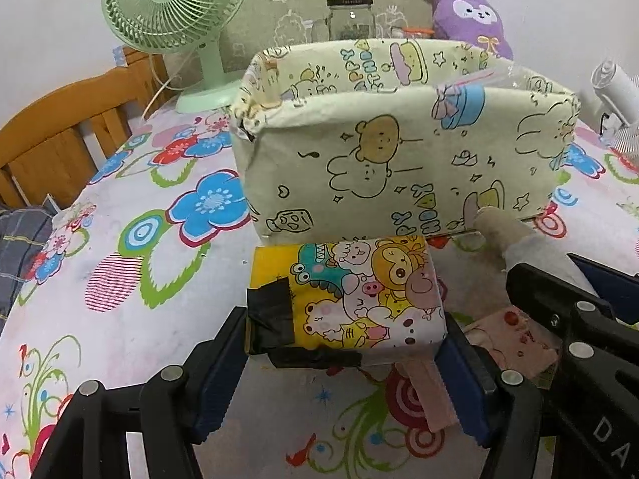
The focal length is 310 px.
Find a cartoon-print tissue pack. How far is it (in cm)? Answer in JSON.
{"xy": [352, 293], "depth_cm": 11.3}
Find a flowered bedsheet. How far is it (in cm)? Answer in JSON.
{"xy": [137, 283], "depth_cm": 17.8}
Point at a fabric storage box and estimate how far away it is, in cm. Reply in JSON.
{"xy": [402, 153], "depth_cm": 13.4}
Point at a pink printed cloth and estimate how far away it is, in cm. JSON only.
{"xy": [512, 333], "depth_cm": 12.7}
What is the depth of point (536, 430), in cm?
4.8
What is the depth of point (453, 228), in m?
0.180
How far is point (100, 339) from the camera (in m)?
0.145
